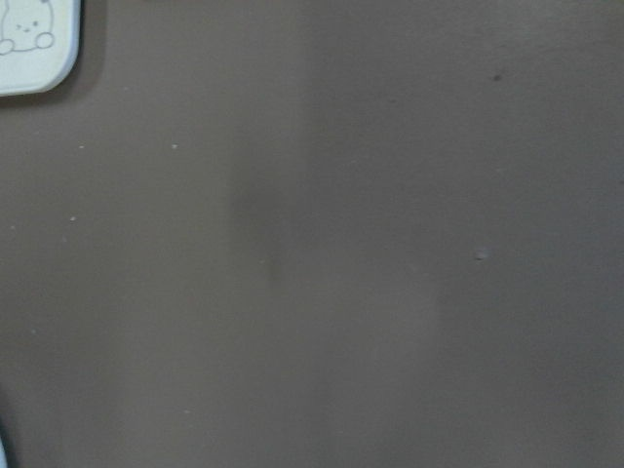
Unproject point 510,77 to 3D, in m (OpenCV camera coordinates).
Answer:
(0.103, -0.081, 0.235)

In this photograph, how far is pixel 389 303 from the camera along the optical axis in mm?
254

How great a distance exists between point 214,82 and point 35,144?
158mm

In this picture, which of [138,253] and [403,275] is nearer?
[403,275]

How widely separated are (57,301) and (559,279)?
0.333m

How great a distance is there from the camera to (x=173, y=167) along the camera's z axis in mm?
302

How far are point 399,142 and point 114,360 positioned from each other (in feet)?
0.797

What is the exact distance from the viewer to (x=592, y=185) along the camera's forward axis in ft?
0.730

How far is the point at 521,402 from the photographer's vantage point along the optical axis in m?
0.233

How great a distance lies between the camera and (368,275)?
259mm

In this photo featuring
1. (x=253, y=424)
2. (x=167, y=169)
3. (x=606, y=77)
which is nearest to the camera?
(x=606, y=77)

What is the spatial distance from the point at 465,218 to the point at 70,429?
1.027ft

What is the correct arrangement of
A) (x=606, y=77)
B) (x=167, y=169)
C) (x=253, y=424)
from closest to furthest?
(x=606, y=77) → (x=253, y=424) → (x=167, y=169)

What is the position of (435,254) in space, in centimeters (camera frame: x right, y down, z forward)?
(6.7, 1.2, 24.7)

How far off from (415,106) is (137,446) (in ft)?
0.941

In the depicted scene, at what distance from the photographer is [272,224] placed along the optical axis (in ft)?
0.912

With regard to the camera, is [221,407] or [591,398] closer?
[591,398]

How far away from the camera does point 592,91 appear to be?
0.730 feet

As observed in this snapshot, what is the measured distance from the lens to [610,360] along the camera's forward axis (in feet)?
0.722

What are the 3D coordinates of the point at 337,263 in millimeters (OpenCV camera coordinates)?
(14, 18, 264)

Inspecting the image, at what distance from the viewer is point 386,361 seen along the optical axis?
25.5 centimetres

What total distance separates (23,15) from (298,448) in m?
0.352

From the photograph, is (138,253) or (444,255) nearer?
(444,255)
